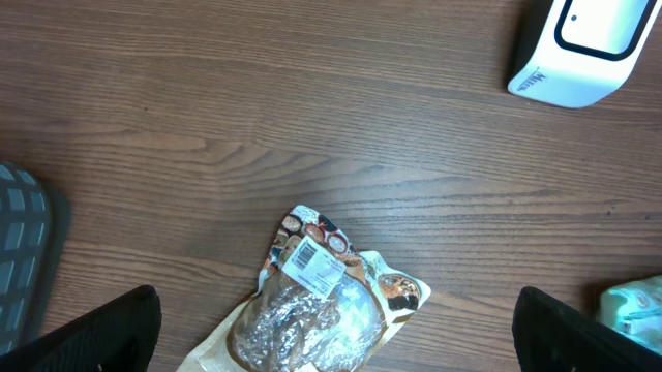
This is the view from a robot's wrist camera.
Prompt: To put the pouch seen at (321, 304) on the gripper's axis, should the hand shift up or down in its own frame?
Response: down

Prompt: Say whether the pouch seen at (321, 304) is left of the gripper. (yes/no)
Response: yes

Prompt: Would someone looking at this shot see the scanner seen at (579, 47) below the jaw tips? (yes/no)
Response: no

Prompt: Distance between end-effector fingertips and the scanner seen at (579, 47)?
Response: 33.9 cm

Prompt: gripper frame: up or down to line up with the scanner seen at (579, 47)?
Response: up

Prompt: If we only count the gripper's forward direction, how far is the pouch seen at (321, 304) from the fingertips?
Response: 15.7 cm

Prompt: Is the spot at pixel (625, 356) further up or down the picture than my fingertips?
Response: down

